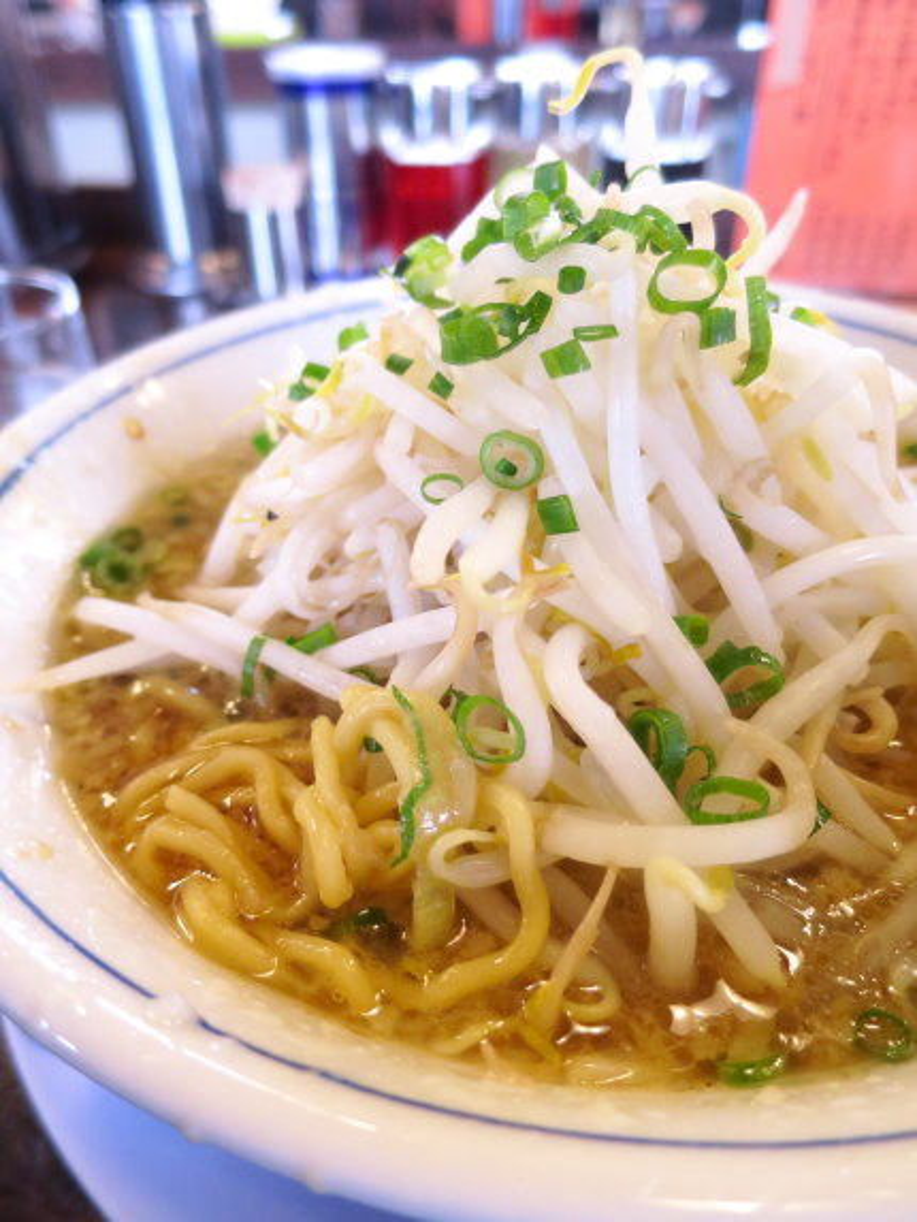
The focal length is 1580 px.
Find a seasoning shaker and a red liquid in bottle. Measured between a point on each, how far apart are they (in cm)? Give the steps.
Seasoning shaker: at (333, 150), depth: about 66.4 cm
Red liquid in bottle: at (429, 199), depth: about 64.2 cm
Gap in the image plane: about 4.9 cm
Depth gap = 66.4 - 64.2 = 2.2 cm
Straight-line distance = sqrt(gap in the image plane^2 + depth gap^2) = sqrt(4.9^2 + 2.2^2) = 5.4 cm
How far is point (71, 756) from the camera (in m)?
0.403
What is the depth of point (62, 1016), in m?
0.336
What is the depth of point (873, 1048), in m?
0.357
